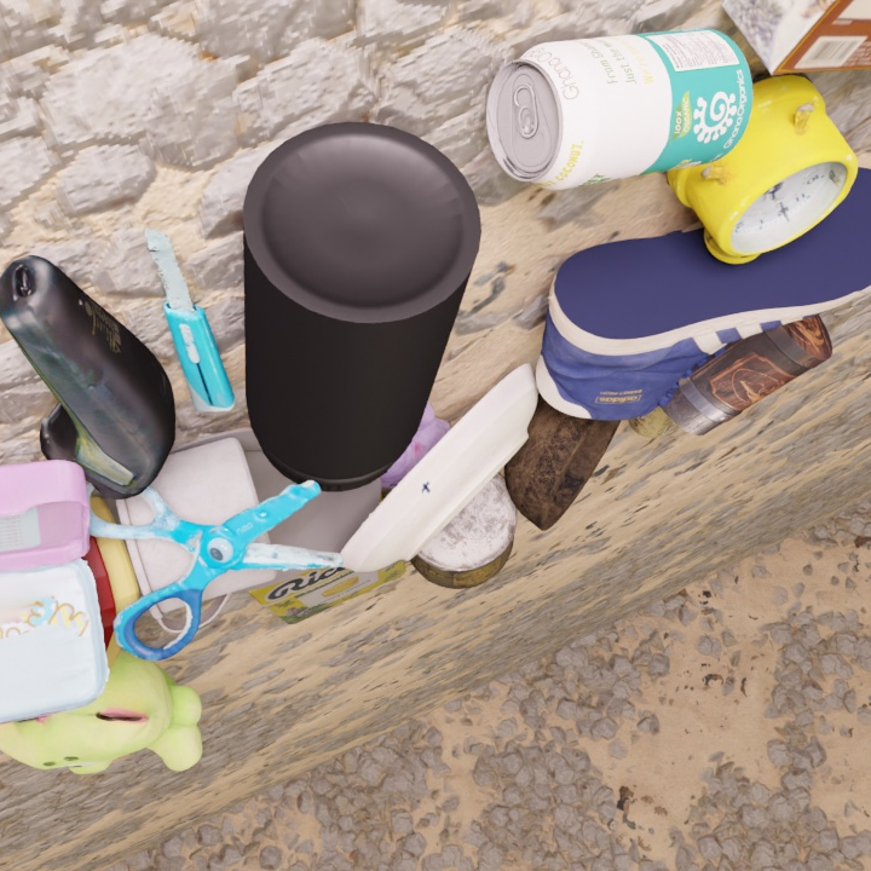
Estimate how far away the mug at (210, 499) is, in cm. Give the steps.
Edges: (177, 447), (225, 595)
Physical span across the view ≈ 8.4 cm
Span in the image = √((225 - 177)² + (595 - 447)²) = 156 px
Focal length ≈ 1110 px
Depth = focal length × physical span / span in the image = 1110 × 8.4 / 156 = 59.8 cm
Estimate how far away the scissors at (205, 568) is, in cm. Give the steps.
Edges: (140, 658), (338, 553)
Physical span across the view ≈ 10.8 cm
Span in the image = √((338 - 140)² + (658 - 553)²) = 224 px
Depth = focal length × physical span / span in the image = 1110 × 10.8 / 224 = 53.5 cm
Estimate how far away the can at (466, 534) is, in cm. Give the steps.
Edges: (422, 576), (508, 491)
Physical span across the view ≈ 9.4 cm
Span in the image = √((508 - 422)² + (576 - 491)²) = 121 px
Depth = focal length × physical span / span in the image = 1110 × 9.4 / 121 = 86.2 cm
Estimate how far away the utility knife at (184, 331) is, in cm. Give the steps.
Edges: (156, 230), (218, 412)
Physical span across the view ≈ 8.4 cm
Span in the image = √((218 - 156)² + (412 - 230)²) = 192 px
Depth = focal length × physical span / span in the image = 1110 × 8.4 / 192 = 48.6 cm
